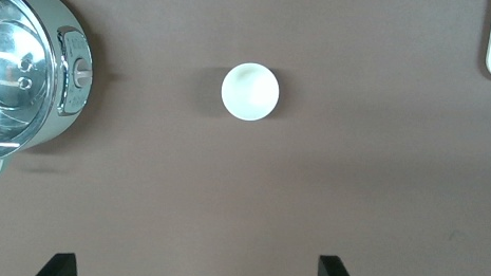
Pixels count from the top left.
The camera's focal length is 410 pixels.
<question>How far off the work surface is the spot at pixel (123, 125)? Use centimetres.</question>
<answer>0.0 centimeters.</answer>
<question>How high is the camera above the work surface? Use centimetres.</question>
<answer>63.1 centimeters.</answer>
